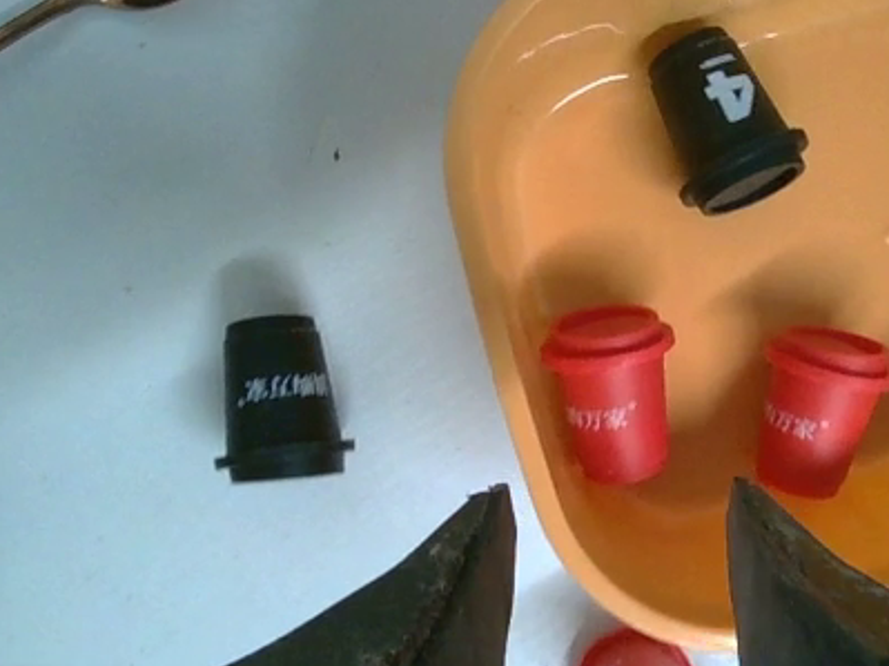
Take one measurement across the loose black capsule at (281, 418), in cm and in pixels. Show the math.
Physical size ~ 4.2 cm
Opposite edges: (274, 314), (285, 477)
Size in the image = sqrt((285 - 274)**2 + (477 - 314)**2) = 163 px
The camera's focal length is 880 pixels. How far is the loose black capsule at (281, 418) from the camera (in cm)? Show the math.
Depth = focal length * physical size / size in the image = 880 * 4.2 / 163 = 22.7 cm
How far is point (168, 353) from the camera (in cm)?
24.6
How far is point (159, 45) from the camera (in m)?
0.237
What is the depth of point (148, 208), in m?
0.242
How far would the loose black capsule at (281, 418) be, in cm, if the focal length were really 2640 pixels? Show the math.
Depth = focal length * physical size / size in the image = 2640 * 4.2 / 163 = 68.0 cm
